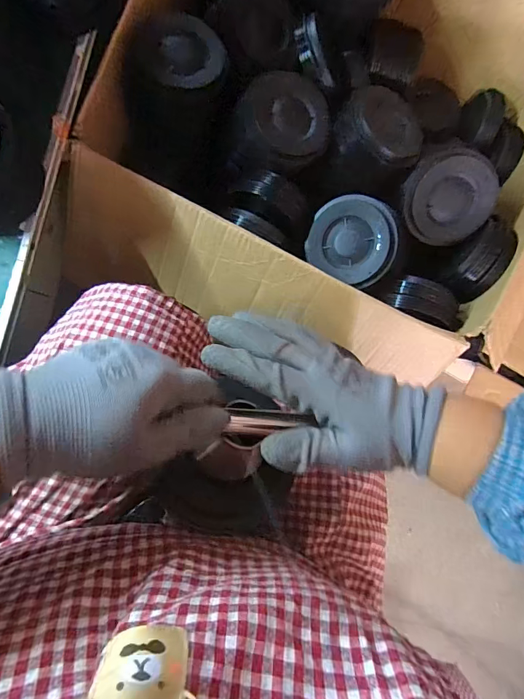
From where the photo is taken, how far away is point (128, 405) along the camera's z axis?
0.21 meters

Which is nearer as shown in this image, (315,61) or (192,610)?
(192,610)

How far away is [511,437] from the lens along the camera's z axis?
23.4cm

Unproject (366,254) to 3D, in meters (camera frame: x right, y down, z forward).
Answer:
(0.138, -0.126, 0.523)

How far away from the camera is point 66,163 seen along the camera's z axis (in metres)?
0.49

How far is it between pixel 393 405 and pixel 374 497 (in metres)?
0.19

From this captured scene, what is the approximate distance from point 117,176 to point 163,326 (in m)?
0.24

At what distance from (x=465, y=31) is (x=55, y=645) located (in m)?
0.88

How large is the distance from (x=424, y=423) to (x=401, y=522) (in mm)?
1178

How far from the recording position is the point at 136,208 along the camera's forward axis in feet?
1.67

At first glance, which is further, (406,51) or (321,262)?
(406,51)

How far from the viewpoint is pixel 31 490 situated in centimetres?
33.3

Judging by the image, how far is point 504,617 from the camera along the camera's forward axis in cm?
117.2

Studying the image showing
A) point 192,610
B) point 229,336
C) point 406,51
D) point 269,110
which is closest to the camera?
point 192,610

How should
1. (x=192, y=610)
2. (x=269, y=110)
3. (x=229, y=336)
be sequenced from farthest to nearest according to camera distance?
1. (x=269, y=110)
2. (x=229, y=336)
3. (x=192, y=610)

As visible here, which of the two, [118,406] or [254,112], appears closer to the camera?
[118,406]

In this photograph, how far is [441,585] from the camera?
4.008 feet

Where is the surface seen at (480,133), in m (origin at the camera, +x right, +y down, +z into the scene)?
(0.360, -0.356, 0.652)

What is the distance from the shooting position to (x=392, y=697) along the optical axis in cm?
17.1

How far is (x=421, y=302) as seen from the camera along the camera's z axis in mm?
560

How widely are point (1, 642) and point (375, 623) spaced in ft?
0.59

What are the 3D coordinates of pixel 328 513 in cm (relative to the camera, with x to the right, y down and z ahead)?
(6.0, 14.8, 35.7)

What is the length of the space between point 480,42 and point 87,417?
79.8 cm
